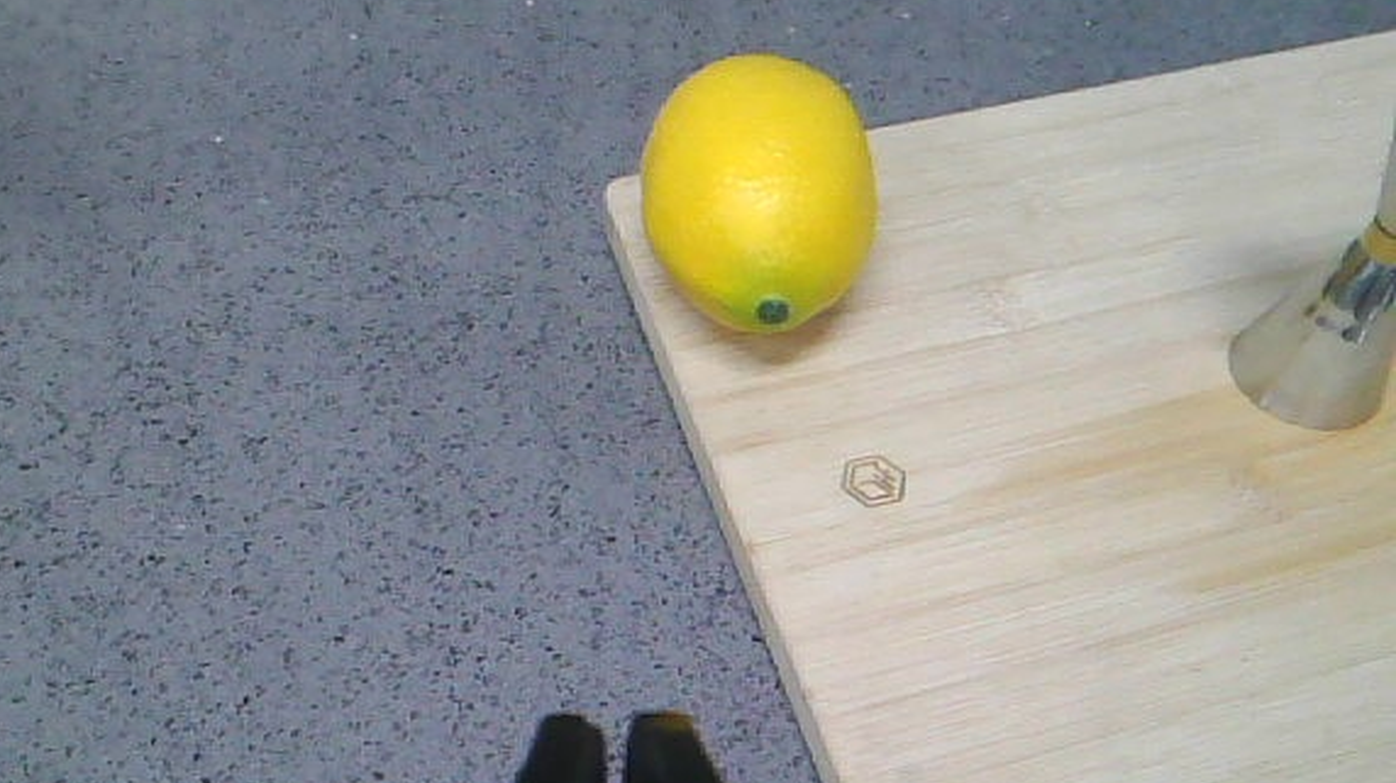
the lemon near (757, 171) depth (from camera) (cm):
30.9
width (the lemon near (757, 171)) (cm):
6.2
